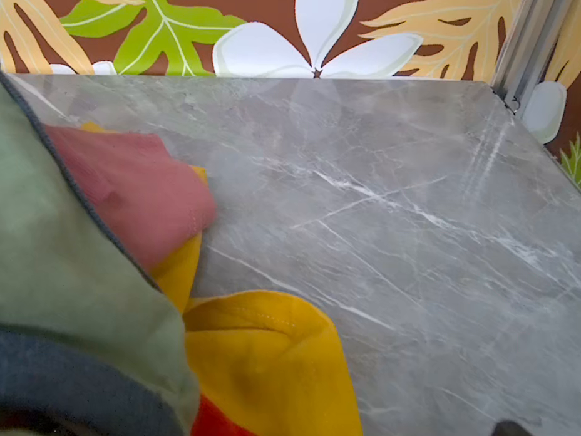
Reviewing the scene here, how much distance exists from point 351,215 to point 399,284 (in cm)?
6.1

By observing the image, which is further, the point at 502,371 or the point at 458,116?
the point at 458,116

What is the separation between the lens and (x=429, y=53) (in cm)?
47.2

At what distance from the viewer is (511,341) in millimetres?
231

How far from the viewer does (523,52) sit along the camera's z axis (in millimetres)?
458

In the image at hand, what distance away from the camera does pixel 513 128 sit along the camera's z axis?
0.389 metres

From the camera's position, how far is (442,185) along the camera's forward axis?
326mm

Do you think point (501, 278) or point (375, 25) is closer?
point (501, 278)

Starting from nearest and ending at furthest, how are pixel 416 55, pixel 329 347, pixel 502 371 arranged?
pixel 329 347 → pixel 502 371 → pixel 416 55

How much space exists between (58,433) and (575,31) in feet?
1.679

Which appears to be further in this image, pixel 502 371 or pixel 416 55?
pixel 416 55

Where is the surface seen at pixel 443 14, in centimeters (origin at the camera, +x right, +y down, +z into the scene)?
(16.1, -20.2, 44.6)

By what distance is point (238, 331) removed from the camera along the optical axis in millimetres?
204

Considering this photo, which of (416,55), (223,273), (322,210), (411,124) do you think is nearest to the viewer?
(223,273)

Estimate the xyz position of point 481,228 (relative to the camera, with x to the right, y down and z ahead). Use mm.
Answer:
(130, 7, 293)

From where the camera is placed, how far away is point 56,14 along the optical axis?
1.368ft

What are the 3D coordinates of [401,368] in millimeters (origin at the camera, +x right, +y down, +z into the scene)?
(55, 70, 215)

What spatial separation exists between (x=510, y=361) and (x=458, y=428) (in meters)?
0.050

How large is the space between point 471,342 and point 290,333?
0.325 feet

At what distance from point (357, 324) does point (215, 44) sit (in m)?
0.337

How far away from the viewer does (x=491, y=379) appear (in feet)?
0.705

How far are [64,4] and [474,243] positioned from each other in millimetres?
430

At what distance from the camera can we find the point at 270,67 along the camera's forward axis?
0.469 metres
